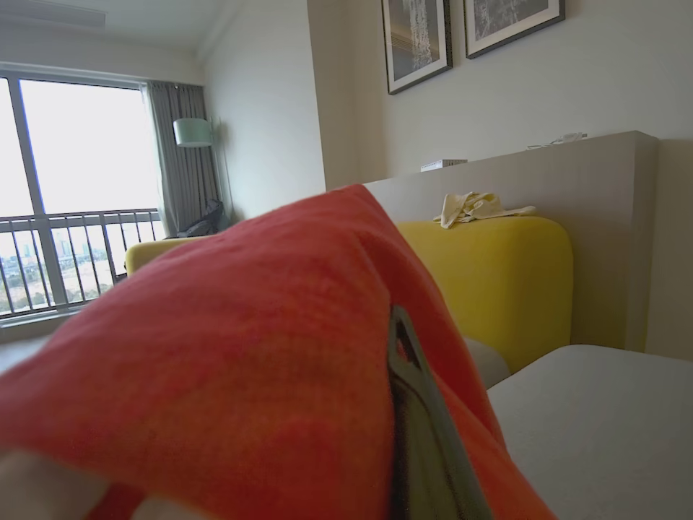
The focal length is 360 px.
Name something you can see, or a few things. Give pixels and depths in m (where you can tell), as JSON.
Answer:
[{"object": "pale seat cushion", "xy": [634, 419], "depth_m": 0.493}, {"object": "yellow cushion", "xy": [505, 282], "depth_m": 0.837}, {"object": "clothing", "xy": [237, 347]}]

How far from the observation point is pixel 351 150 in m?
2.045

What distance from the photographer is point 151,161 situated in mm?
3142

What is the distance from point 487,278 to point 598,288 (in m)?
0.324

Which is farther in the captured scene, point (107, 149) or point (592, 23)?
point (107, 149)

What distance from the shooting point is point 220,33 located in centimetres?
272.6

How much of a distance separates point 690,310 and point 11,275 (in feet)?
12.707

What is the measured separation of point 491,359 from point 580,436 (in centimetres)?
33.7

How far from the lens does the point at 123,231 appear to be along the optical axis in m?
3.094

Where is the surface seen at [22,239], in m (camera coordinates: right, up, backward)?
(-2.376, 0.152, -2.737)

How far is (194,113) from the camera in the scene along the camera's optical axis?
3.230 m

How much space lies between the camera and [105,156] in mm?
2998

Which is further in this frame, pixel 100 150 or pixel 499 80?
pixel 100 150

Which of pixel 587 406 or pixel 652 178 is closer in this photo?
pixel 587 406

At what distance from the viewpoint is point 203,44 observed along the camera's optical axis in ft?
9.757

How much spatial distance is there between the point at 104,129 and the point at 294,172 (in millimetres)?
1895

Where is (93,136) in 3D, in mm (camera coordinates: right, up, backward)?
(-2005, 985, -2944)

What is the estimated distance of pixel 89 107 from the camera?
2922 mm
